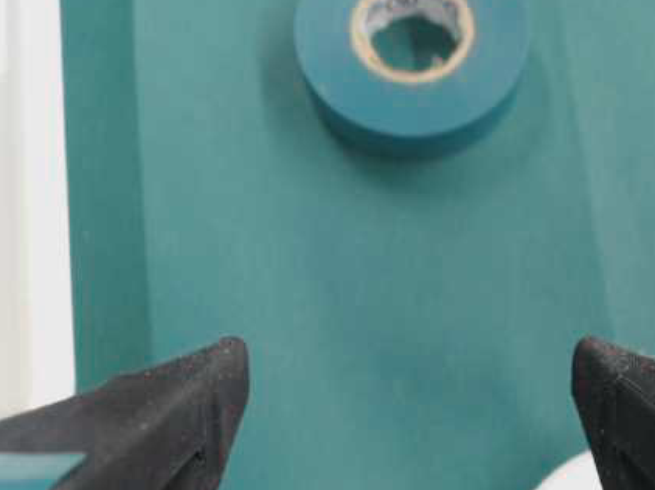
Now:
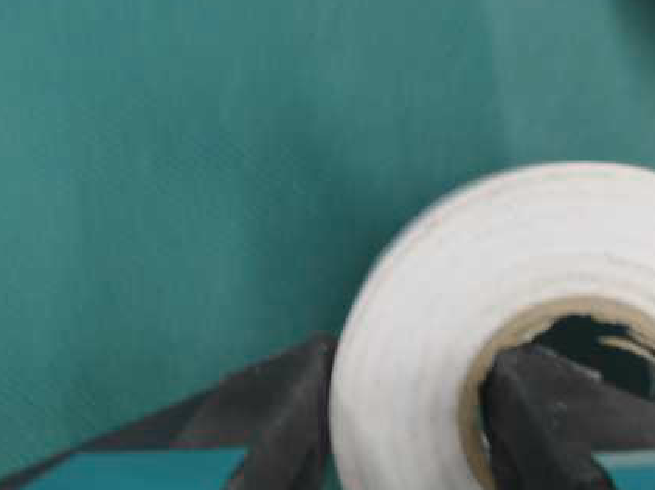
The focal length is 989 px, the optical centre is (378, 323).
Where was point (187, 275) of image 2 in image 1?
[417, 451]
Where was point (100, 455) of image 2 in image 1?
on the gripper
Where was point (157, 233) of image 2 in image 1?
[402, 423]
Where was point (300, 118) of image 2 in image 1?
[497, 364]
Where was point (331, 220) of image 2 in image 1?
[511, 427]
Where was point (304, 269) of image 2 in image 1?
[492, 456]
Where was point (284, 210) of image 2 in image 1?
[483, 418]
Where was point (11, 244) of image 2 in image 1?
[310, 420]
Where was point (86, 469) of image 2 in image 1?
on the gripper
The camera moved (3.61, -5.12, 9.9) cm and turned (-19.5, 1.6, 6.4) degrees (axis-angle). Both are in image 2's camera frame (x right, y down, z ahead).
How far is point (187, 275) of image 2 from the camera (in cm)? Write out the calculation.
Match in image 1: (417, 451)
Lens distortion: small
Without the rotation = (417, 451) rotated by (19.5, -1.6, -6.4) degrees = (385, 108)
Parallax in x = 385 - 187 = 198 px
Pixels from centre = 385 - 378 = 7 px
Depth = (focal length × move right - pixels from centre × move ahead) / parallax = (989 × 3.61 - 7 × 9.9) / 198 = (3570.29 - 69.3) / 198 = 3500.99 / 198 = 17.7 cm
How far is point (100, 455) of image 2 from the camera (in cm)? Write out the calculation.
Match in image 1: it moves with the camera, so can't triangulate
Depth by eye ≈ 10.0 cm
